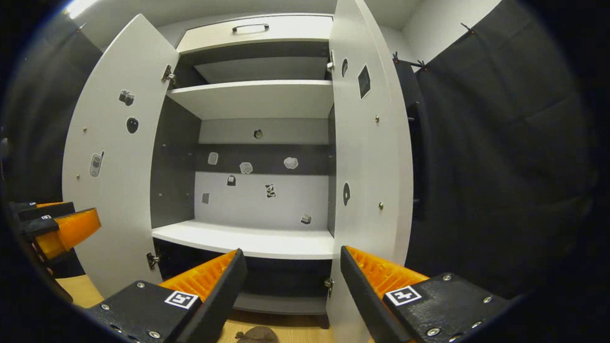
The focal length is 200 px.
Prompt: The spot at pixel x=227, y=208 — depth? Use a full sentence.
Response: Measured from the camera, the spot at pixel x=227, y=208 is 0.665m away.

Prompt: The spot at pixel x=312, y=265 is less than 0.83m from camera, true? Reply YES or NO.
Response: YES

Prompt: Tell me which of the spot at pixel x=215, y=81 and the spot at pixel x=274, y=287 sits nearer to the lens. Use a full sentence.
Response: The spot at pixel x=215, y=81 and the spot at pixel x=274, y=287 differ in depth, and the closer of them is the spot at pixel x=274, y=287.

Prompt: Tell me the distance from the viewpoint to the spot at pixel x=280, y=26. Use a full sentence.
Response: Looking through the camera, the spot at pixel x=280, y=26 is about 0.414m away.

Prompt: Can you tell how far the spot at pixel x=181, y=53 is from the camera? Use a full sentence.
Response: The z-distance from the camera to the spot at pixel x=181, y=53 is 0.399m.

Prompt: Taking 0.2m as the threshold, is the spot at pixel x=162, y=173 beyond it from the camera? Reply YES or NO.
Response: YES

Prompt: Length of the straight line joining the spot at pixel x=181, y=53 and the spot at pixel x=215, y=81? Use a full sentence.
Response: Between the spot at pixel x=181, y=53 and the spot at pixel x=215, y=81, the distance is 0.219m.

